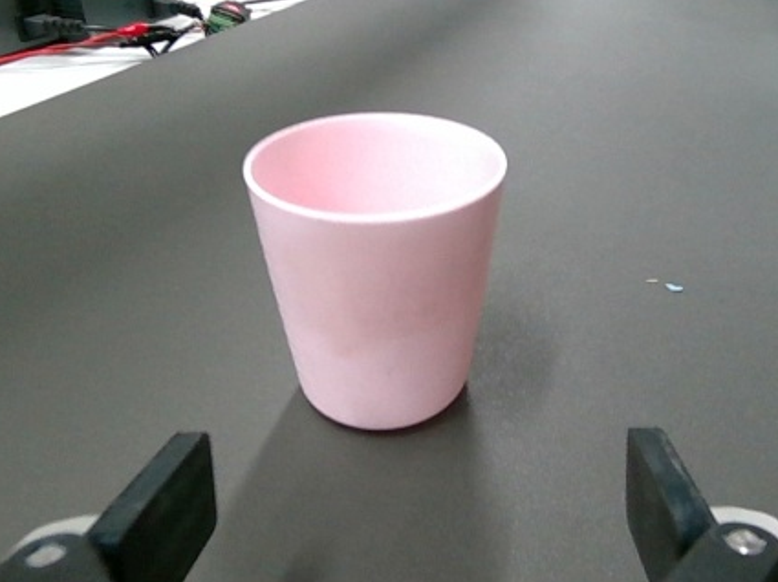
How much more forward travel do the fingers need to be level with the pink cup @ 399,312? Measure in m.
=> 0.034
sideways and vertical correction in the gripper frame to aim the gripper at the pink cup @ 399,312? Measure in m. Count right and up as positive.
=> -0.009, 0.031
